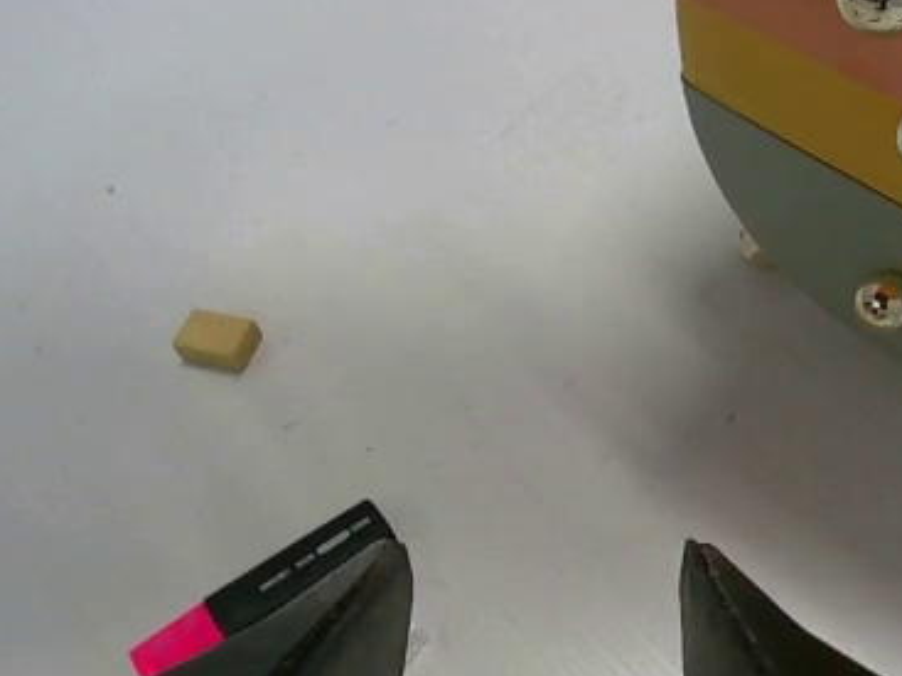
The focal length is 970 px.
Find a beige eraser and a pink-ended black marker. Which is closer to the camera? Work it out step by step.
Beige eraser: pixel (215, 340), depth ≈ 43.1 cm
Pink-ended black marker: pixel (305, 561), depth ≈ 36.9 cm
Depths: 36.9 < 43.1
Closer to the camera: pink-ended black marker
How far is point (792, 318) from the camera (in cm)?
41.7
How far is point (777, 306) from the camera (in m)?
0.42
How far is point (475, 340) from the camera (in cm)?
42.9
